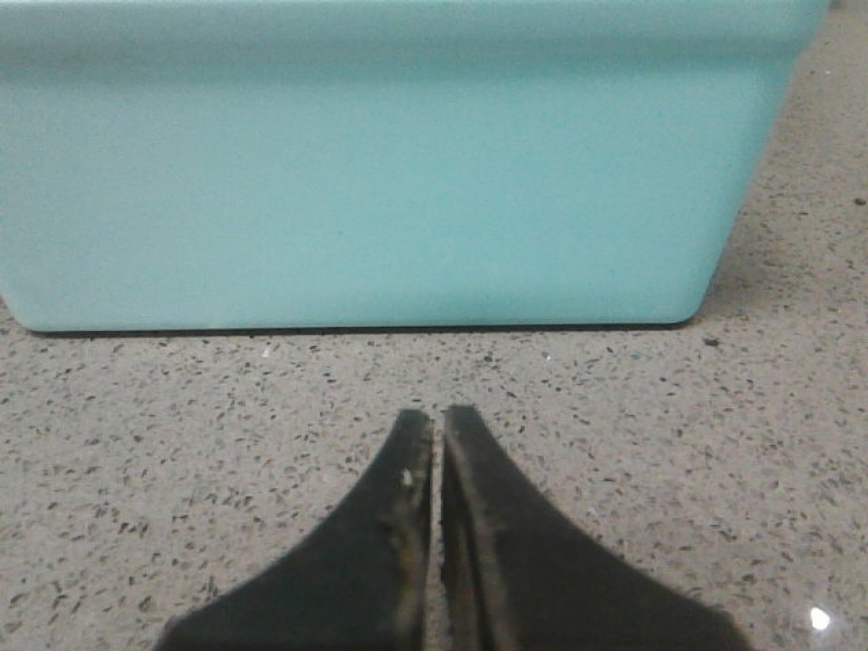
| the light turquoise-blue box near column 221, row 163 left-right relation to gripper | left |
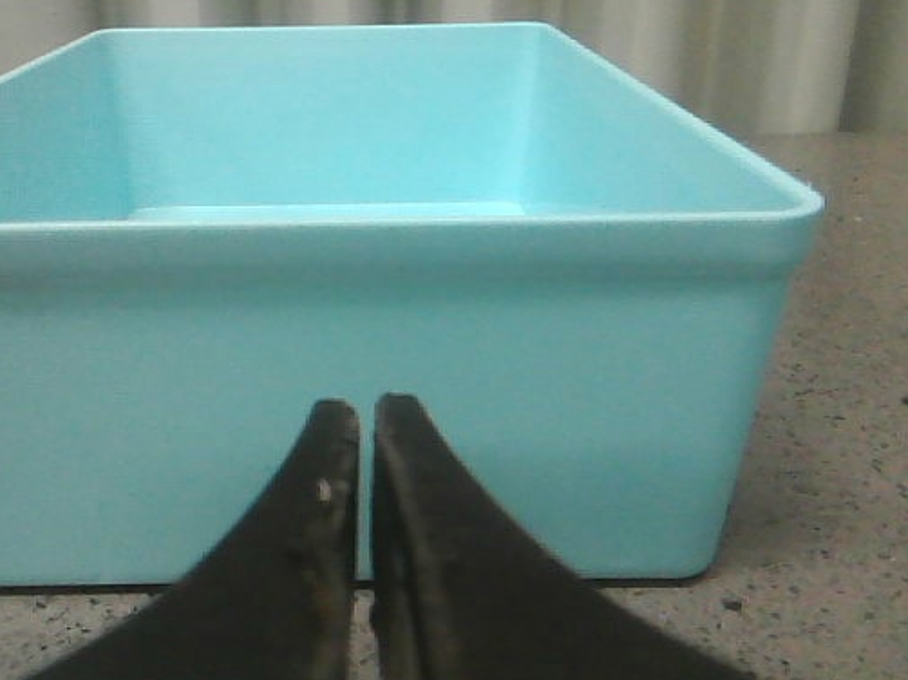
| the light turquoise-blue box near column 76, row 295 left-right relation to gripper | left |
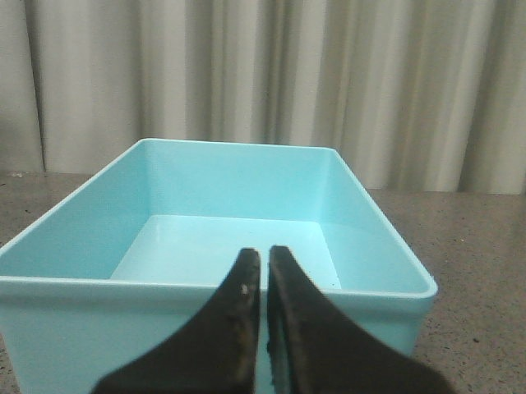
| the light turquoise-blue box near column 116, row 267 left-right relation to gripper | left |
